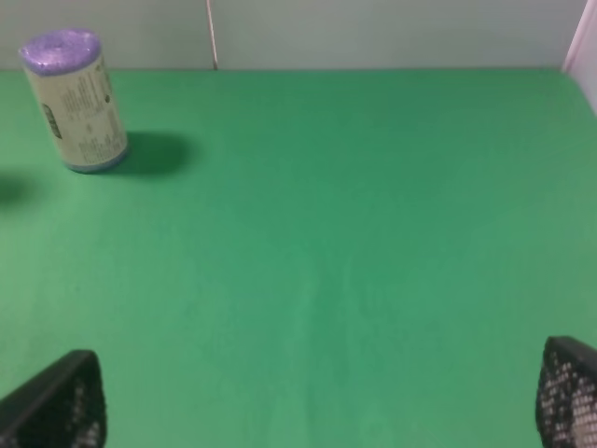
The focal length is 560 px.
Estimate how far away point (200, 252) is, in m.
0.440
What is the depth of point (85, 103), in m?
0.458
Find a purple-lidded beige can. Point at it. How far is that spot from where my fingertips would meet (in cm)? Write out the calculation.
Where the fingertips would meet: pixel (317, 372), depth ≈ 12.0 cm
Purple-lidded beige can: pixel (62, 60), depth ≈ 43.5 cm
Forward = object depth − fingertip depth = 43.5 − 12.0 = 31.5 cm
Right of the fingertips ≈ -18.3 cm
Down from the fingertips ≈ -15.9 cm
Distance = √(forward² + right² + down²) = √(31.5² + (-18.3)² + (-15.9)²) = 39.7 cm
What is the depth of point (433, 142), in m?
0.538
